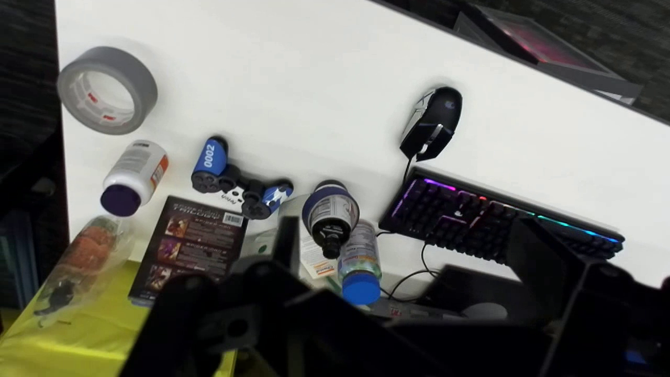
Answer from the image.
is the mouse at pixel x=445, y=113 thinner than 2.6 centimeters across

no

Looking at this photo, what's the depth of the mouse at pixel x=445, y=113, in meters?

0.513

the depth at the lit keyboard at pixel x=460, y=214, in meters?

0.652

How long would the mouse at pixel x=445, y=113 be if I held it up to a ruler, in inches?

4.4

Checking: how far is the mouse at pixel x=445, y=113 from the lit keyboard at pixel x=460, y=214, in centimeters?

21.1

